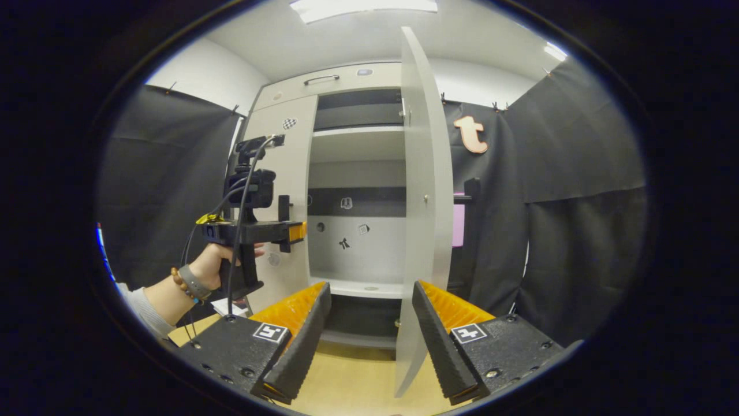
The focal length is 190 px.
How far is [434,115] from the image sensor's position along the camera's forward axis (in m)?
0.085

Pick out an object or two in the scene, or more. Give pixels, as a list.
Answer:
- wooden floor (358, 376)
- bracelet (185, 282)

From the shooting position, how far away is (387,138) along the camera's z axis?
0.285 metres

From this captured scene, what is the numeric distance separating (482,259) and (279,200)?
24.34 inches

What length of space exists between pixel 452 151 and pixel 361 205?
0.361m

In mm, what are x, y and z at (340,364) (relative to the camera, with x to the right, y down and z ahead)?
(-56, 359, 317)

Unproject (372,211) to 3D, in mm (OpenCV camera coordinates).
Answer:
(17, -38, 445)

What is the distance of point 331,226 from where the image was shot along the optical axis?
468mm

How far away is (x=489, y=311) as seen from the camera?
562 millimetres

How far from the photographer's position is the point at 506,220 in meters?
0.510

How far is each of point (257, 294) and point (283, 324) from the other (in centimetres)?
30.2

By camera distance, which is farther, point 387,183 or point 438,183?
point 387,183

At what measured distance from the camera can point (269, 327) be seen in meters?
0.065

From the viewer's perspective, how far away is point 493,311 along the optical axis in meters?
0.560

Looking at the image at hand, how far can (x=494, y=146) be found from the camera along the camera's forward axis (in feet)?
1.580

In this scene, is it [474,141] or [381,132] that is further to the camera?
[474,141]

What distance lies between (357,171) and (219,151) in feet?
2.073

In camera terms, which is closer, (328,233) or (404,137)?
(404,137)
